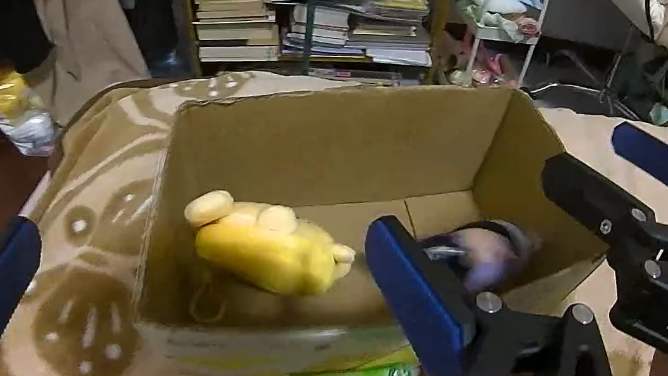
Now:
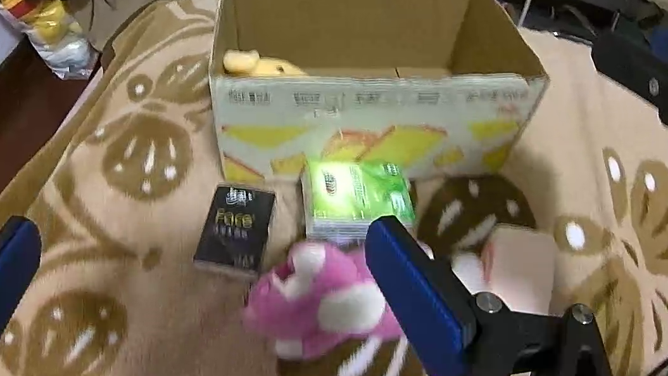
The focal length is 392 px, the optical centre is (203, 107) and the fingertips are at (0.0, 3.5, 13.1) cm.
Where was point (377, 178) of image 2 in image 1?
out of view
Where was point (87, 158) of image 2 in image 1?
[17, 319]
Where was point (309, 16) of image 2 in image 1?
[294, 151]
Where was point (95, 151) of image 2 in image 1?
[26, 310]
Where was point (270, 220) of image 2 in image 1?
out of view
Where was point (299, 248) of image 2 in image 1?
out of view
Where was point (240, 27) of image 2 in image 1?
[198, 166]
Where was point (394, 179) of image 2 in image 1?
out of view
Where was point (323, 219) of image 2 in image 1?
out of view
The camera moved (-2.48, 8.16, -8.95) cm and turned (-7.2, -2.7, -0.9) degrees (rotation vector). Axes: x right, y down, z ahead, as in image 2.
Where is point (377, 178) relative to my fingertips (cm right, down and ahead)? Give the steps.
Match in image 1: out of view, so can't triangulate
Estimated depth: about 24.9 cm
Right of the camera: about 12.1 cm
Down from the camera: about 4.9 cm
From the fingertips = (right, down, depth) - fingertips = (12.1, 4.9, 24.9) - (0.0, 3.5, 13.1) = (12.1, 1.4, 11.8) cm
Would the fingertips close on that exact spot? no
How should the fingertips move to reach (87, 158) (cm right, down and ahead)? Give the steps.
Match in image 1: (17, 319)
Lens distortion: too large to triangulate
Estimated depth: about 35.8 cm
Right of the camera: about -11.0 cm
Down from the camera: about 4.9 cm
From the fingertips = (right, down, depth) - fingertips = (-11.0, 4.9, 35.8) - (0.0, 3.5, 13.1) = (-11.0, 1.4, 22.7) cm
Would the fingertips close on that exact spot? no
